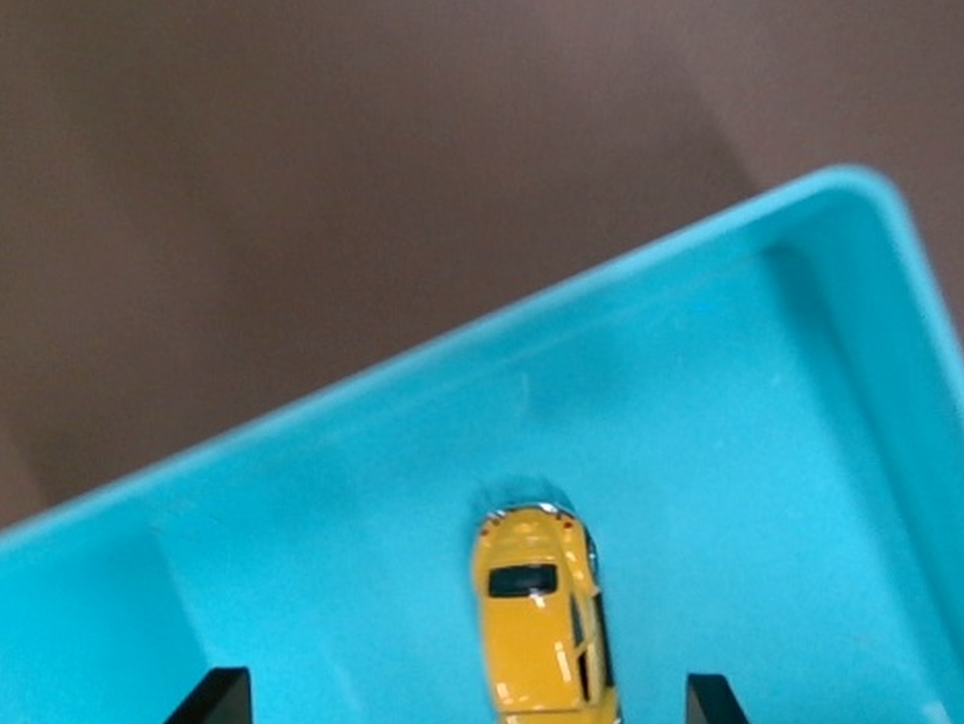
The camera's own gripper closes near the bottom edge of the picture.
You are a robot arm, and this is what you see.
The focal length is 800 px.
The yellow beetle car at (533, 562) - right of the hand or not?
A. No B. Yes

B

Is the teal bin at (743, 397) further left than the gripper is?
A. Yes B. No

B

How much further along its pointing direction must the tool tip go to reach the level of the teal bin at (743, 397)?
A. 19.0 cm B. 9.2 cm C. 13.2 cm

C

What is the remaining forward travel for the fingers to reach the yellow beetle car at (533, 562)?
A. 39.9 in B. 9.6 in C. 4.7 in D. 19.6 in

C

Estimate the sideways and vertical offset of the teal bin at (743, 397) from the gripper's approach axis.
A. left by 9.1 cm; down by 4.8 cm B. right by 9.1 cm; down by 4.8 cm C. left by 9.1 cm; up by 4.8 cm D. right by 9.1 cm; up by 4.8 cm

D

